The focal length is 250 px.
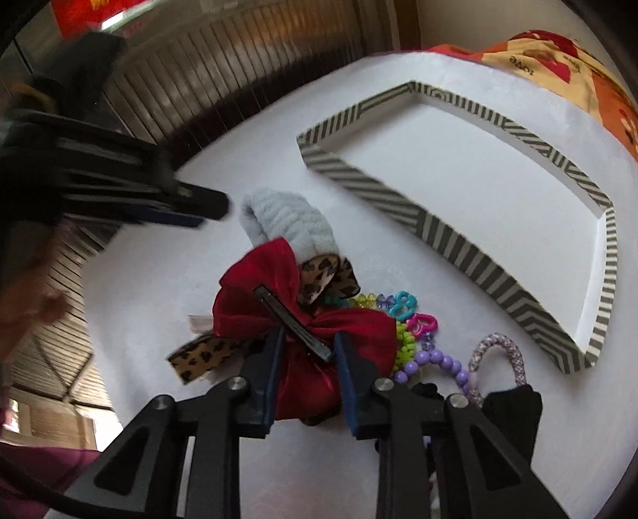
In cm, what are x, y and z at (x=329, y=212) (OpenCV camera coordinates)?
(1.0, -4.1, 21.8)

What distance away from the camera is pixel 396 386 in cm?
7.4

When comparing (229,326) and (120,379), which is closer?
(229,326)

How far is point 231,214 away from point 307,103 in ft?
0.783

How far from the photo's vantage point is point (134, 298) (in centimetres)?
21.8

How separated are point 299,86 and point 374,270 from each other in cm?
51.6

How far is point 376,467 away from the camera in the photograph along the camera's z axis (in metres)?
0.113

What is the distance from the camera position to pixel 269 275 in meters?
0.141

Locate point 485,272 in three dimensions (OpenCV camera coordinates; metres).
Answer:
(0.113, 0.008, 0.142)

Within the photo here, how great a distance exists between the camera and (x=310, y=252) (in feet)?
0.481

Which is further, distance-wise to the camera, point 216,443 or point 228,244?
point 228,244

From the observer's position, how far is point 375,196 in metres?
0.196

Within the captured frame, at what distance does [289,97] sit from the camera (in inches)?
14.54

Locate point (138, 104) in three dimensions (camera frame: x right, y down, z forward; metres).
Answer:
(-0.298, -0.269, 0.277)

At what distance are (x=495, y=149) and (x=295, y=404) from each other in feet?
1.088

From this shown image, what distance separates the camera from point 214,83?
354 millimetres

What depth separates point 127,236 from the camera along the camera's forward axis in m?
0.279

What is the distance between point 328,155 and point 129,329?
266mm

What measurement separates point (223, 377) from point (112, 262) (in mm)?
254

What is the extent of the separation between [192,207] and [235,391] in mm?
98

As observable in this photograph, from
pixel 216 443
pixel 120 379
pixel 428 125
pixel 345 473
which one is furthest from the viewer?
pixel 428 125

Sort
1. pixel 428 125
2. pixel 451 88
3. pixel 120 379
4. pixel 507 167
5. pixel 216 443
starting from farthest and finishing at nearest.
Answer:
pixel 451 88 > pixel 428 125 > pixel 507 167 > pixel 120 379 > pixel 216 443

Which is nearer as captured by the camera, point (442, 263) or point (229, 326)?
point (229, 326)
